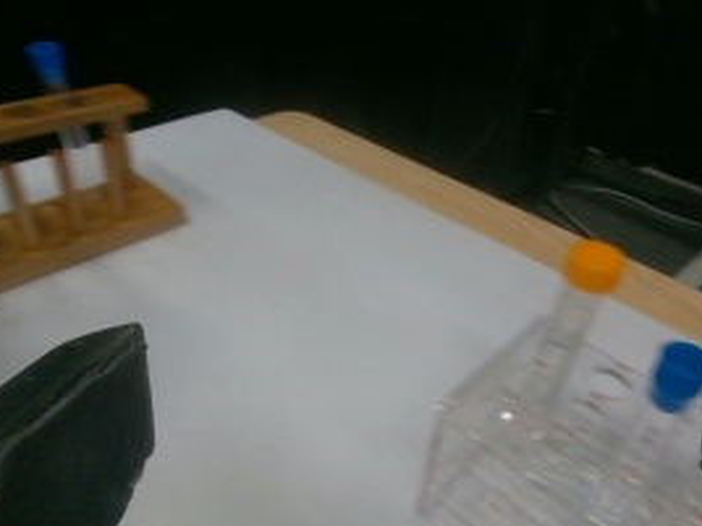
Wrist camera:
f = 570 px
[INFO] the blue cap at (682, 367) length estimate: 2.2 cm
